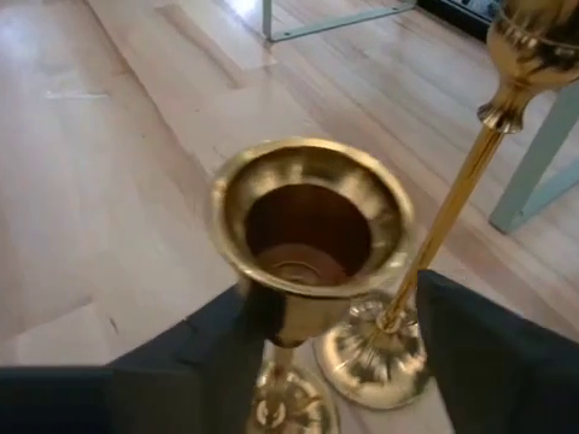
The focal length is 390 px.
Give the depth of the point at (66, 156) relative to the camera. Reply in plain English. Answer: 30.0 cm from the camera.
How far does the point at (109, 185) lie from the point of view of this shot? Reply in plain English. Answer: Maybe 28.3 cm.
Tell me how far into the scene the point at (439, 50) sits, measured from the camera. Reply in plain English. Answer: 44.3 cm from the camera.
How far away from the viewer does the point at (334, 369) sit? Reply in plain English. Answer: Estimated at 19.6 cm.
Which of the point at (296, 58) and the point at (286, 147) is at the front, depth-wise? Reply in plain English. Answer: The point at (286, 147) is in front.
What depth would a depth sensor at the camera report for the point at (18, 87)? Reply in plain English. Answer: That's 35.5 cm.
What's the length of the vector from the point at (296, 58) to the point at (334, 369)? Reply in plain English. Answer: About 32.4 cm.
